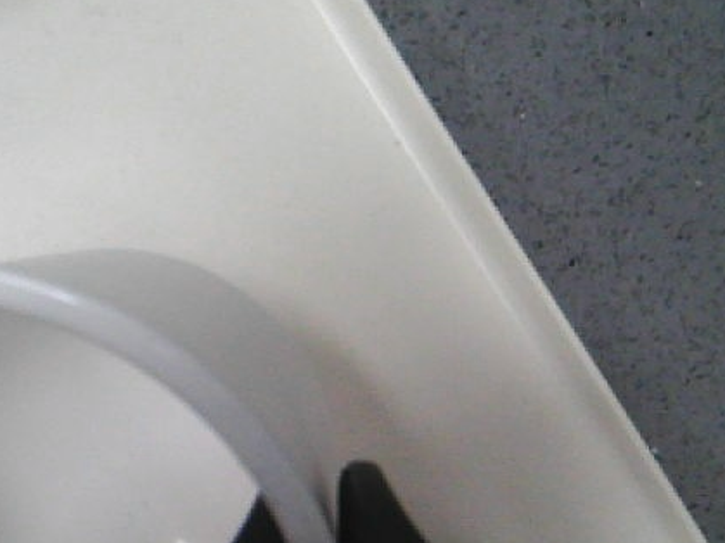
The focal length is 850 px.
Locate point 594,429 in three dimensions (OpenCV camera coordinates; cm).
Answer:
(7.1, 4.8, 26.4)

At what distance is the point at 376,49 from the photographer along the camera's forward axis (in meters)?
0.256

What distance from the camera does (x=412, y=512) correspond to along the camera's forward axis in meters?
0.250

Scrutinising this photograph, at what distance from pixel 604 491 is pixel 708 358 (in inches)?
2.23

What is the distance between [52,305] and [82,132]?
6.66 inches

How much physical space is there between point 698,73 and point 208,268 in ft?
0.573

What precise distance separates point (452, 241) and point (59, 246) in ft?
0.378

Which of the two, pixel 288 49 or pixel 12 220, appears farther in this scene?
pixel 288 49

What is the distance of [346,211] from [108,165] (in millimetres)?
70

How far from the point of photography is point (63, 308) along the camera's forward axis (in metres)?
0.084

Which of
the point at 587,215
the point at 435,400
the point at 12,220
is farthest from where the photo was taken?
the point at 587,215

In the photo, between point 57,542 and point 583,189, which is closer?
point 57,542

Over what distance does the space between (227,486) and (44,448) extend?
38mm

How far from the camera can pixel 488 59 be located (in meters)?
0.275

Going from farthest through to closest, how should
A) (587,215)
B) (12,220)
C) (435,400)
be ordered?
1. (587,215)
2. (435,400)
3. (12,220)

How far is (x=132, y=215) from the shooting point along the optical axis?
0.789 ft

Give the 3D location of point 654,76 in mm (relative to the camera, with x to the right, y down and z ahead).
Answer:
(95, -63, 289)

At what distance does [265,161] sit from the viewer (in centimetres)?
25.1

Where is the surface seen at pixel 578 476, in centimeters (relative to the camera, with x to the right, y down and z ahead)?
(6.6, 6.2, 26.2)

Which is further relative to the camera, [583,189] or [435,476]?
[583,189]

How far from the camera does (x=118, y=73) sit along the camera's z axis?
0.802ft

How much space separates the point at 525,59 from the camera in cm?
27.8

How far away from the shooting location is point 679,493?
27.2 centimetres
